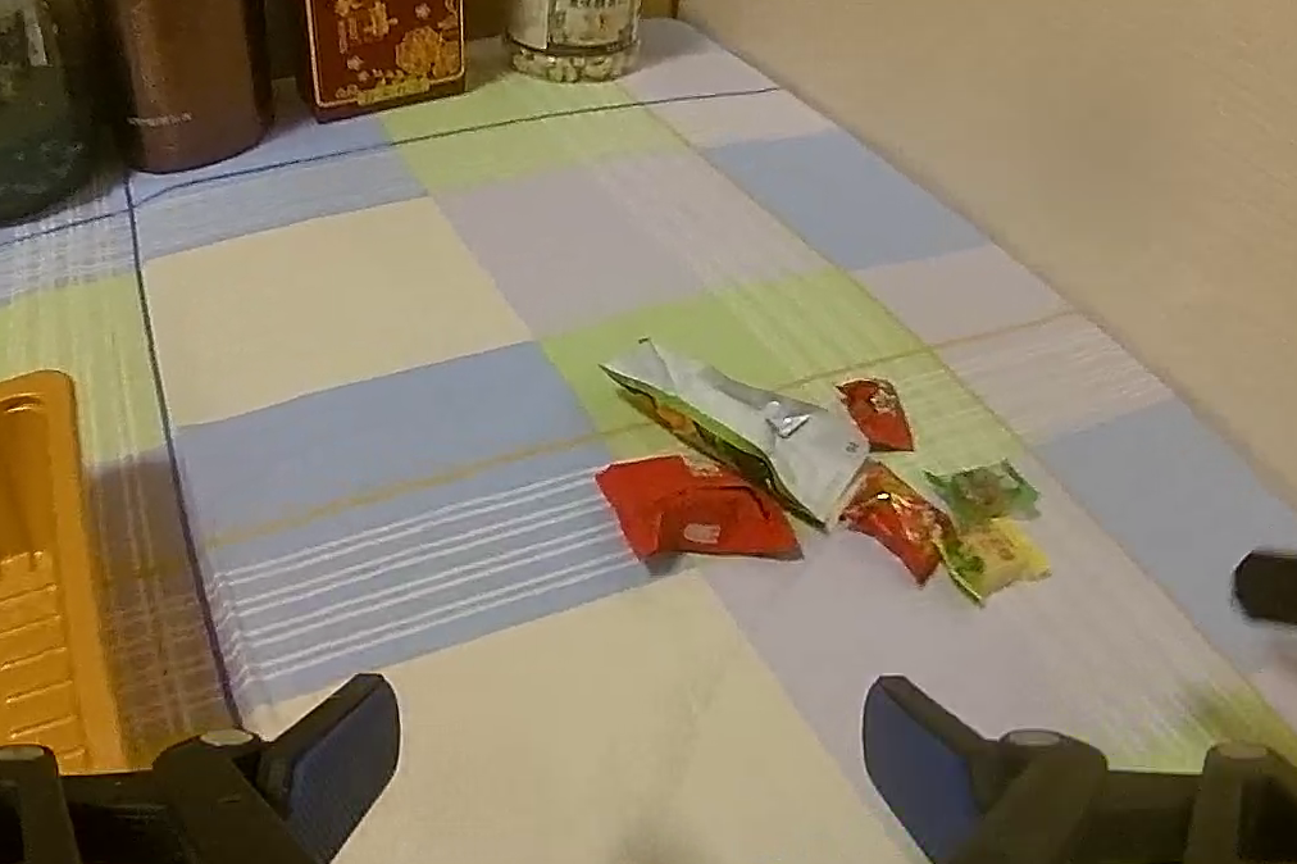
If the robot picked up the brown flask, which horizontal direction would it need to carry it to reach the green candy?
right

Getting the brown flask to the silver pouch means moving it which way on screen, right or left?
right

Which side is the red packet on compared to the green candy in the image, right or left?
left

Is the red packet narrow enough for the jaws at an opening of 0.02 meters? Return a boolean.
false

